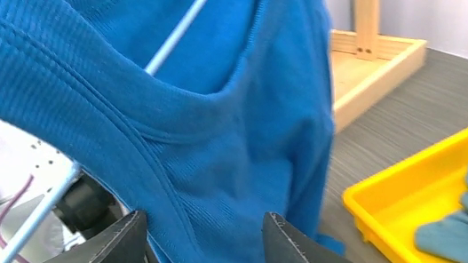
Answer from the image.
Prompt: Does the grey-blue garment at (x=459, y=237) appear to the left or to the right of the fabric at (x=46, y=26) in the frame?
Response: Right.

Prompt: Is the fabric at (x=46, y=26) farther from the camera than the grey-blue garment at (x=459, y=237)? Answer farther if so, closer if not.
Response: Closer.

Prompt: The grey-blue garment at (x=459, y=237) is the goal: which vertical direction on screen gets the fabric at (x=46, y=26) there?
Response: Down.

